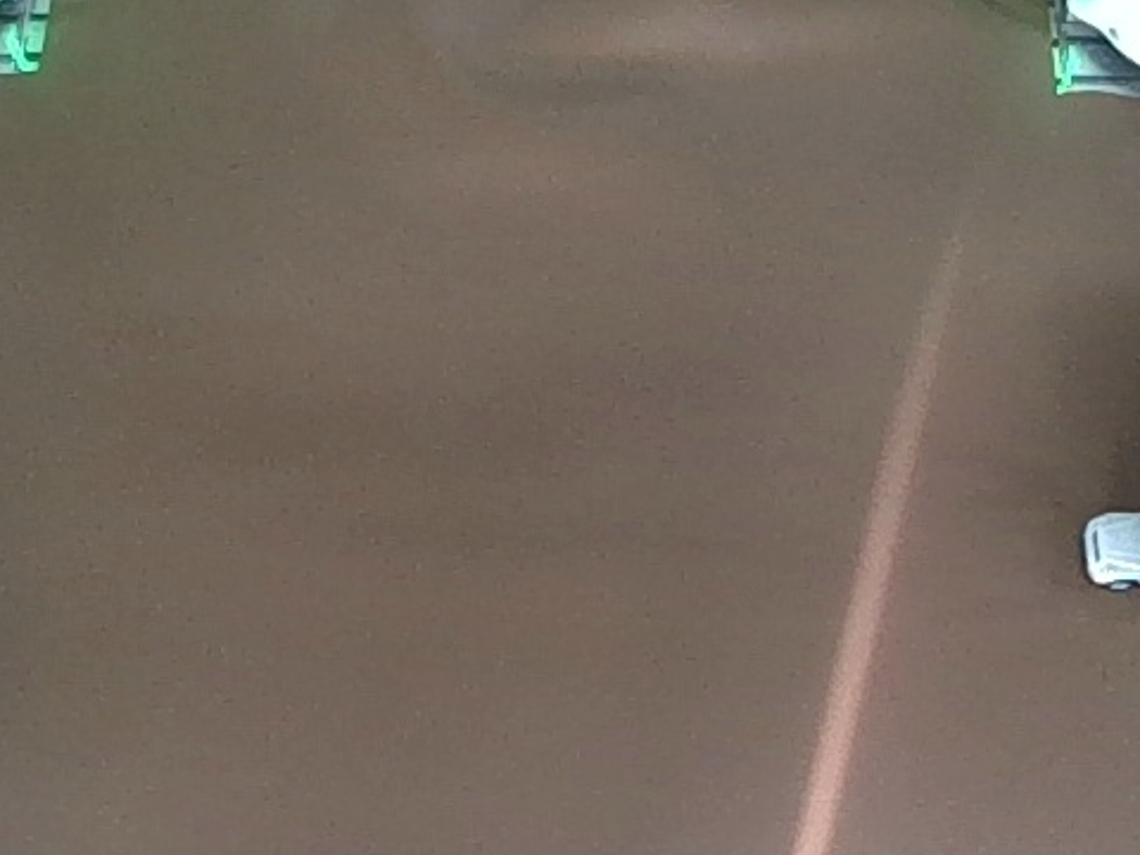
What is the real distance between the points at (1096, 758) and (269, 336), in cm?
67.3
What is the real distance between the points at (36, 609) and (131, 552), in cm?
7.7
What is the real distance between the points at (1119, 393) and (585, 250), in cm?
41.6
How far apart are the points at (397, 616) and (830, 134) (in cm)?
52.2
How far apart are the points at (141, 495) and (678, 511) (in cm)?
39.1
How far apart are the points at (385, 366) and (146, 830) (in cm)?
38.3
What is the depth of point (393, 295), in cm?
118.4
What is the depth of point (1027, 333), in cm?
117.1
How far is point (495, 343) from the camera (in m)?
1.172
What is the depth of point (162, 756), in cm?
106.9
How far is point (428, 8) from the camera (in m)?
1.251
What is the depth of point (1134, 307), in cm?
117.4
